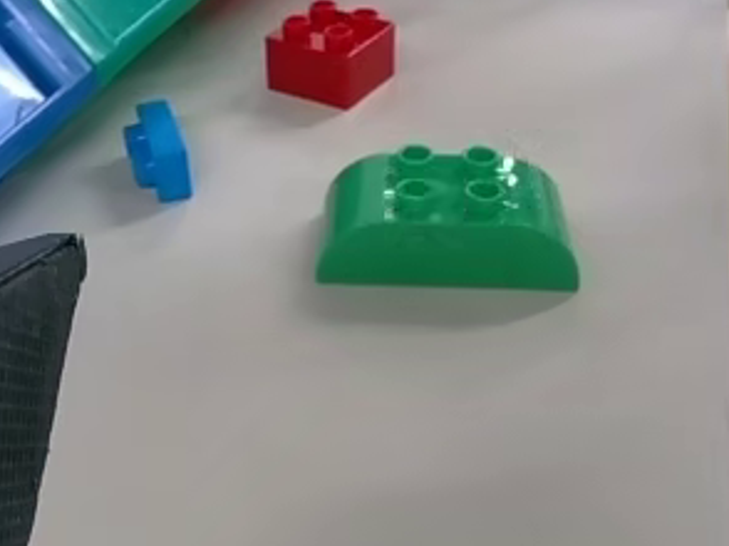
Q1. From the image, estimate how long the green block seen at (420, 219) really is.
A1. 58 millimeters

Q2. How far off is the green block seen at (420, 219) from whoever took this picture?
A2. 231 millimeters

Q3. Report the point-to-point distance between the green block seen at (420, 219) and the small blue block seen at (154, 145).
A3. 83 millimeters

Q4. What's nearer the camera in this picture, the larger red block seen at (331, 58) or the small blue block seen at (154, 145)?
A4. The small blue block

